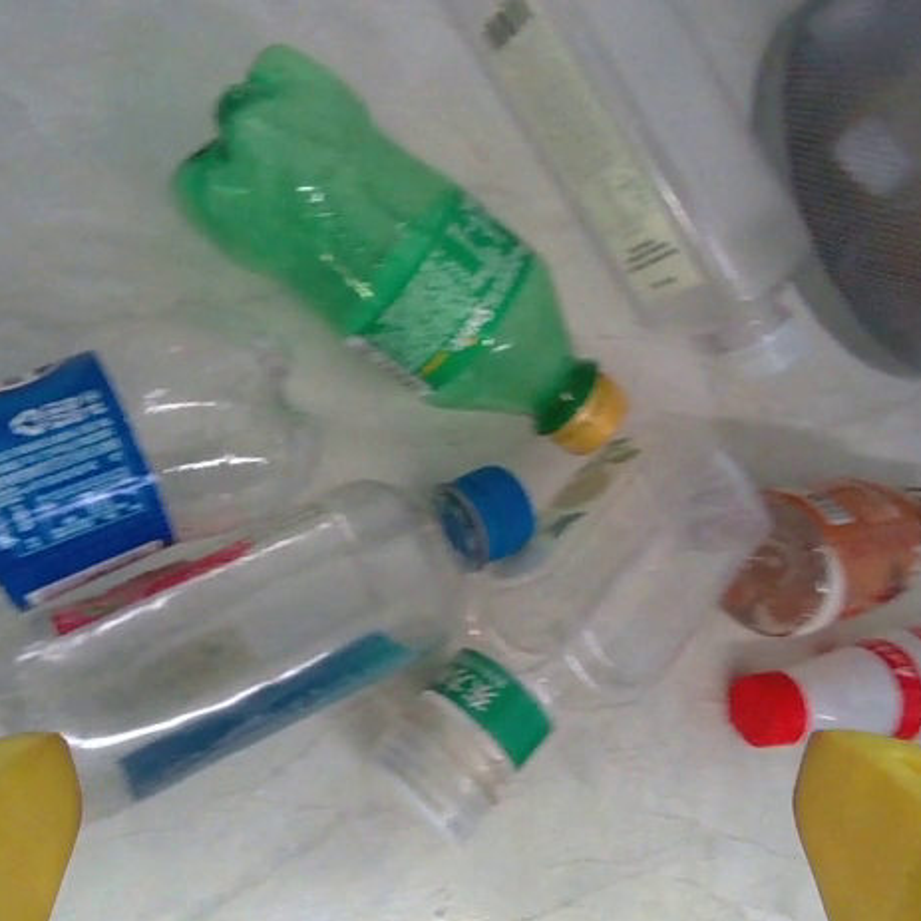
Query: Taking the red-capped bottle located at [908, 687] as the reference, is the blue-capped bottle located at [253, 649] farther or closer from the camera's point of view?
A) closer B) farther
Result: A) closer
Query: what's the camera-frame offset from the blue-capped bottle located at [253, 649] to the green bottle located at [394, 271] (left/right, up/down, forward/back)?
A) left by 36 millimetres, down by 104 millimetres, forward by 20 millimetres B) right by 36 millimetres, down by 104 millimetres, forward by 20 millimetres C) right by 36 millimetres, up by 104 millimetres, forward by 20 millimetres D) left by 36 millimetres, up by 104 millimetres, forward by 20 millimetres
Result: C) right by 36 millimetres, up by 104 millimetres, forward by 20 millimetres
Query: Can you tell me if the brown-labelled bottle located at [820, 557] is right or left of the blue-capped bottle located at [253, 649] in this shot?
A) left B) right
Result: B) right
